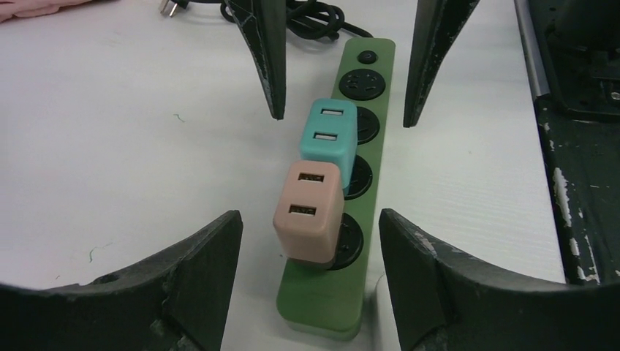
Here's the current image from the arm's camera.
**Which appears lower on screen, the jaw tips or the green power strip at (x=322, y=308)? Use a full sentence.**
In the photo, the green power strip at (x=322, y=308) appears lower than the jaw tips.

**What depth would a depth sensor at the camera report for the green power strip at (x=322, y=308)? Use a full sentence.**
Relative to the camera, the green power strip at (x=322, y=308) sits at a depth of 16.2 cm.

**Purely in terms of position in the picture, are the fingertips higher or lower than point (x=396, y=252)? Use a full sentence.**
In the picture, the fingertips appear higher than point (x=396, y=252).

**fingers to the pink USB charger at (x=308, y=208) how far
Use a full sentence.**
Distance from the claw tips to the pink USB charger at (x=308, y=208) is estimated at 0.7 cm.

